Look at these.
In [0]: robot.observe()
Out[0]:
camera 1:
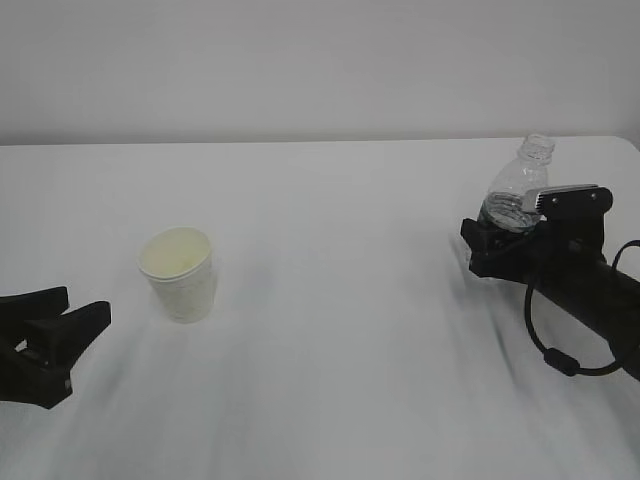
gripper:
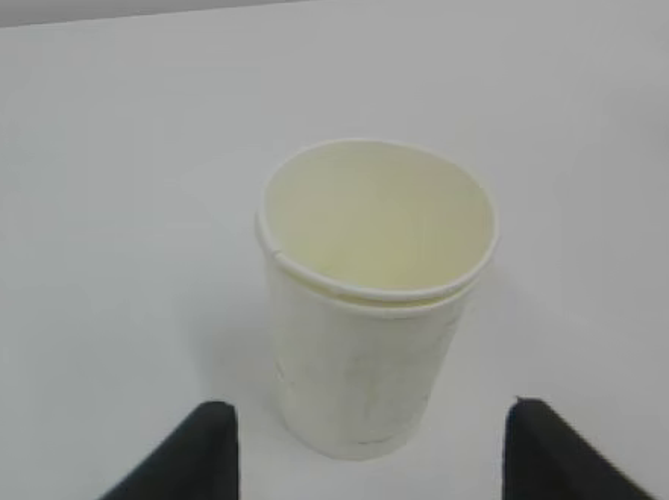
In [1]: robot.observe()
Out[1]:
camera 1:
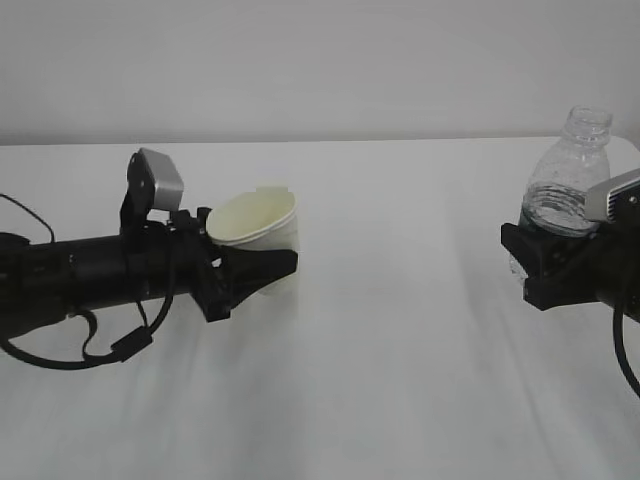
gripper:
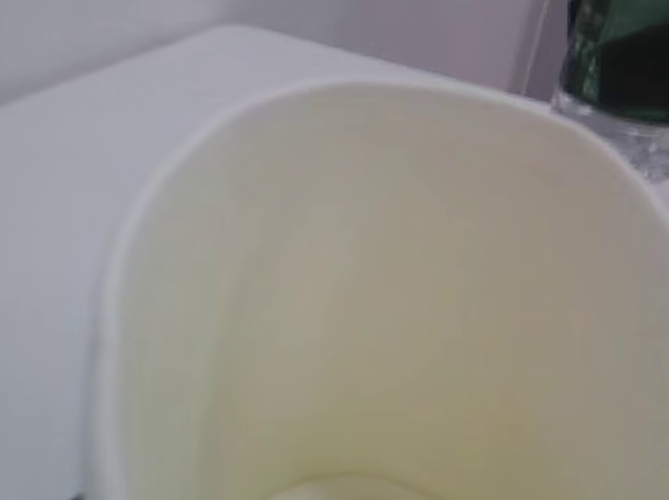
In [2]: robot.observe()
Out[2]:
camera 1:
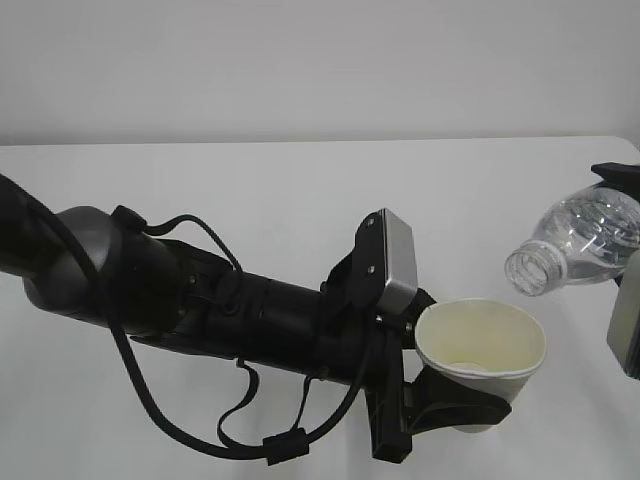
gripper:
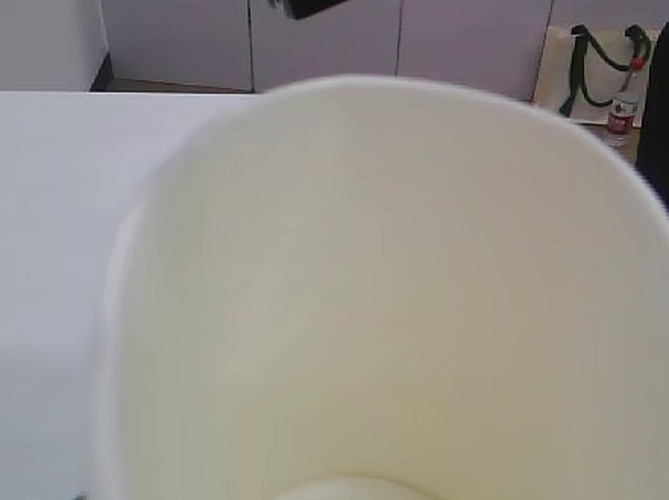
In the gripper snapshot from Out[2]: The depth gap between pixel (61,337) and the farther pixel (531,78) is 161.2 cm.
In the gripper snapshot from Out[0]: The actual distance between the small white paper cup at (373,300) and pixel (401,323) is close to 1.2 cm.
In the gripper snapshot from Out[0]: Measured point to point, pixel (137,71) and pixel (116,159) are 9.2 cm apart.
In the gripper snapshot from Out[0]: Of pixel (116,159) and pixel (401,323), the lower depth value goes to pixel (401,323).
